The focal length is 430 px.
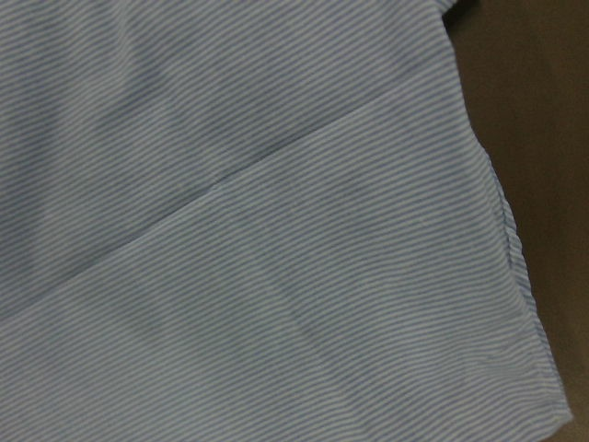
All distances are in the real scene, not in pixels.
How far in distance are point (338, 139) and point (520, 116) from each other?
0.079m

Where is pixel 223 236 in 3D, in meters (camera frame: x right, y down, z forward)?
(-0.031, 0.007, 0.184)

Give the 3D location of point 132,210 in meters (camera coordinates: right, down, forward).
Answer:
(-0.072, -0.004, 0.188)

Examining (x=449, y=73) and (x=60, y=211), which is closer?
(x=449, y=73)

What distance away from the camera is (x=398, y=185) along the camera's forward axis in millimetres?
168

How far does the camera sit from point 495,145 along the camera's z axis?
0.599 ft

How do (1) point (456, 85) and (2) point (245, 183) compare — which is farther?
(2) point (245, 183)

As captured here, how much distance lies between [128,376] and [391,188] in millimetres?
145

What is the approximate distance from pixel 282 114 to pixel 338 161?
0.030 metres

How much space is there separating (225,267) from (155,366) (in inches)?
2.26

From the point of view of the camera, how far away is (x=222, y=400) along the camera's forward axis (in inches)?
7.61

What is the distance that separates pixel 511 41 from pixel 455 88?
1.78 inches

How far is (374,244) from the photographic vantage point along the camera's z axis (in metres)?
0.176

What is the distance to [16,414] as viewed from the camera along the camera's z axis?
19.8cm

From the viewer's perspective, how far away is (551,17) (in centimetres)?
17.6

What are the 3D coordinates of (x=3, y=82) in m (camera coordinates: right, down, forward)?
(-0.129, -0.060, 0.187)

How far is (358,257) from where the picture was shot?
18.0 centimetres

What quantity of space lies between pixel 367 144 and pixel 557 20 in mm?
96

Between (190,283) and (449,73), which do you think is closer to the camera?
(449,73)

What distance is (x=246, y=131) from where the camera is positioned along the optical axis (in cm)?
17.9

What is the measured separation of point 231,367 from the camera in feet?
0.631
